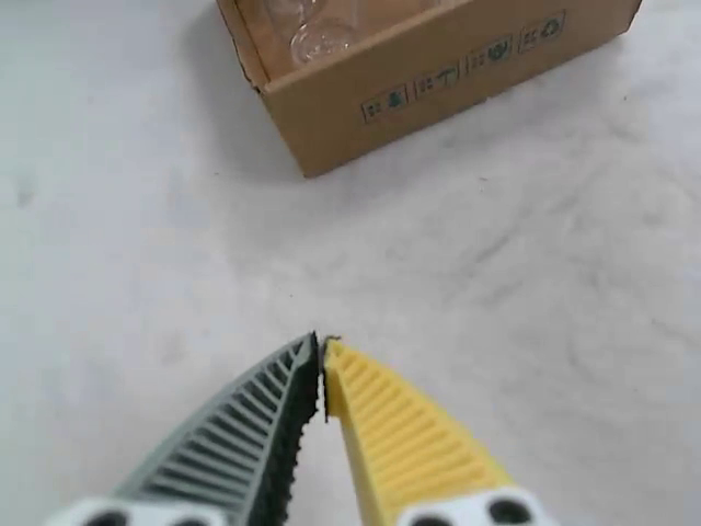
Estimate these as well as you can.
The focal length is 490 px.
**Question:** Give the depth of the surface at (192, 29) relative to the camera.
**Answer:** Depth: 11.4 inches.

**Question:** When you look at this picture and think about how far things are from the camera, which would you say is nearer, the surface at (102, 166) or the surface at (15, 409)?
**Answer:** The surface at (15, 409), by the look of it.

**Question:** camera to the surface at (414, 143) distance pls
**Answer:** It's roughly 8.5 inches from the lens.

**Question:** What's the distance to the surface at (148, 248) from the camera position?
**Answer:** That's 8.8 inches.

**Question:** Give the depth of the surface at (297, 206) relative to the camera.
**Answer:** I'd estimate 8.5 inches.

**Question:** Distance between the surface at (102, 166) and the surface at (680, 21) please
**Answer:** They're about 10.9 inches apart.

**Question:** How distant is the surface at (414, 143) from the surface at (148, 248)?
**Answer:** About 5.0 inches.

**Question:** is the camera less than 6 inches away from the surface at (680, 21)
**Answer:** No.

